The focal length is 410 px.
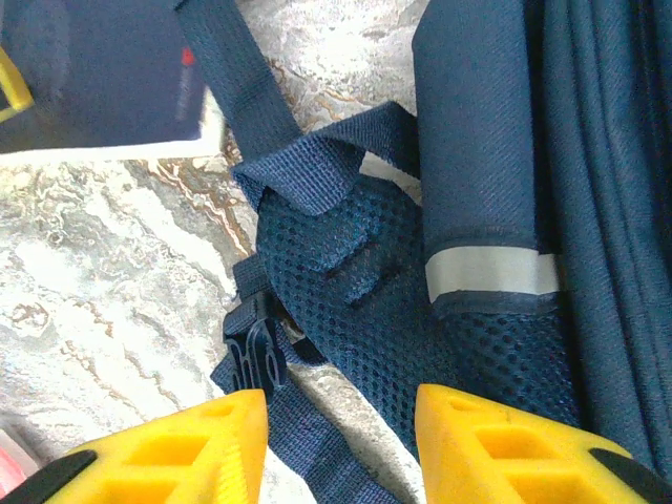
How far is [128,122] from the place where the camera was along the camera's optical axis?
18.6 cm

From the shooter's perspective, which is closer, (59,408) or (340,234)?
(340,234)

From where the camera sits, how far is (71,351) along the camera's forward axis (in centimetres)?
18.6

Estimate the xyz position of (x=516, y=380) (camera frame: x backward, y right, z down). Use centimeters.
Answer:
(-8.8, 3.9, 2.8)

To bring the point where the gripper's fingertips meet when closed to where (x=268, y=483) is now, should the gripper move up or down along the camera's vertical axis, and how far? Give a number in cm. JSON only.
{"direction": "down", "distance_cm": 5.6}

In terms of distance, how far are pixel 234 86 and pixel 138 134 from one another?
6.1 centimetres

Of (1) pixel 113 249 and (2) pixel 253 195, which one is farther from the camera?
(1) pixel 113 249

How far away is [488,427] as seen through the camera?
7.1 cm

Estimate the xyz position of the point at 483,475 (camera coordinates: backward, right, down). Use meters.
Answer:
(-0.057, 0.020, 0.031)

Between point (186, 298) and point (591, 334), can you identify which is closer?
point (591, 334)

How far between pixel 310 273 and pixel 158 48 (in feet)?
0.456

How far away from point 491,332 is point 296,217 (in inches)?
2.47

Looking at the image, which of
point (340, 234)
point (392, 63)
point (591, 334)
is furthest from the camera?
point (392, 63)

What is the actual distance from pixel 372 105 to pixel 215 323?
110mm

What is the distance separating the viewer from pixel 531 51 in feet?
0.342

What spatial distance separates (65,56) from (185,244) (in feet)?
0.377

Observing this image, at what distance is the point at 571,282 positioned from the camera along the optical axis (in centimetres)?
9.4

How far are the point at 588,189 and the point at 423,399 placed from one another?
0.061 metres

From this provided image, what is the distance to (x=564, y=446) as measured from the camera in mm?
64

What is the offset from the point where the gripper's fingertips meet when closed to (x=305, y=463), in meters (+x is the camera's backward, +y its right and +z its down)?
(-0.057, -0.013, 0.043)

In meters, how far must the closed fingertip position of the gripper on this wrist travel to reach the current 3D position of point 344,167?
0.064

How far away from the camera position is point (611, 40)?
0.094 meters

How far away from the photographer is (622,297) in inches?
3.51

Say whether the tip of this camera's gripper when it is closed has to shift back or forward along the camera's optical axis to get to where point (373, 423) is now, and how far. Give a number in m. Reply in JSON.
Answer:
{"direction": "forward", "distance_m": 0.060}

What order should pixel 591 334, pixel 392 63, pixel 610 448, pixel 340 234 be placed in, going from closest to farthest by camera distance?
pixel 610 448
pixel 591 334
pixel 340 234
pixel 392 63

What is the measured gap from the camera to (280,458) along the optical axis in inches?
5.95

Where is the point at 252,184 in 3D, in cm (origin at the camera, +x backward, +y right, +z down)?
(-12.2, -2.5, -2.0)
